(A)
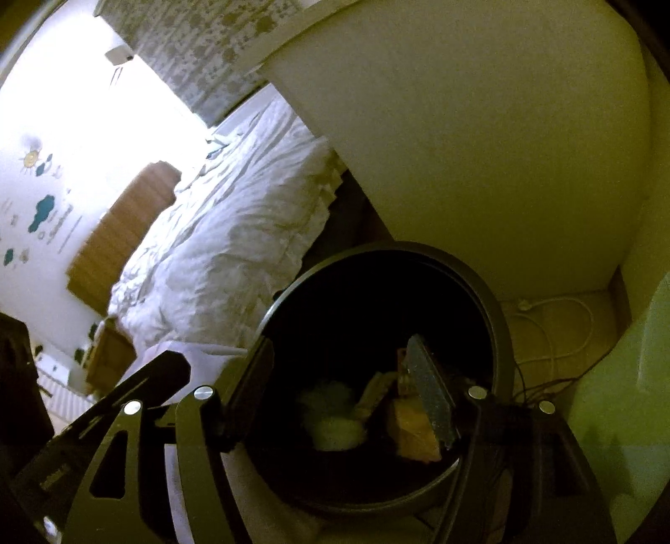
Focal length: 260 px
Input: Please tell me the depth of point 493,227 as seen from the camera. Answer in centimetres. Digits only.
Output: 40
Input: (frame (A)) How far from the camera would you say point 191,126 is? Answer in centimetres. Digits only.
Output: 168
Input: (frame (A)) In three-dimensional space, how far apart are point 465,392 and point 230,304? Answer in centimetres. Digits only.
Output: 49
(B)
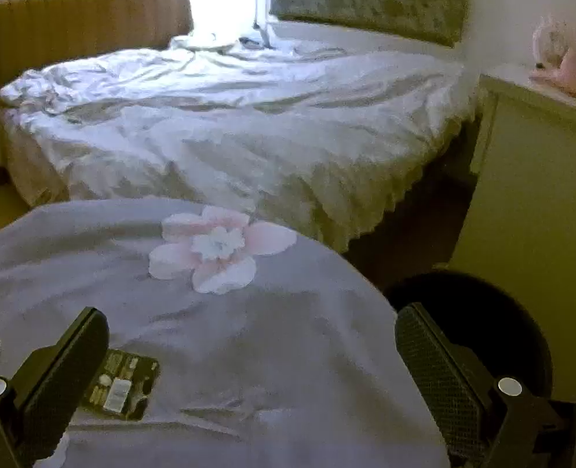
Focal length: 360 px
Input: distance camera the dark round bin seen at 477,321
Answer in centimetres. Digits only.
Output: 49
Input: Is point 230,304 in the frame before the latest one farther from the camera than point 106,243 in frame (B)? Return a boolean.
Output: True
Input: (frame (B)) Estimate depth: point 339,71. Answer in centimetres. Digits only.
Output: 156
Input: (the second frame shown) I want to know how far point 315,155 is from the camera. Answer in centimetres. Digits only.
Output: 83
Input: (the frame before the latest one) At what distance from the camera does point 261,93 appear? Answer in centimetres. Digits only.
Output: 135
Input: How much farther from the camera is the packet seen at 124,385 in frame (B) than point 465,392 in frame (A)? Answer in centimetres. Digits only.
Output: 20
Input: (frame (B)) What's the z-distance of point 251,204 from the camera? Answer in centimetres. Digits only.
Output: 64
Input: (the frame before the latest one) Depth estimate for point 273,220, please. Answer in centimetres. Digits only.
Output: 60
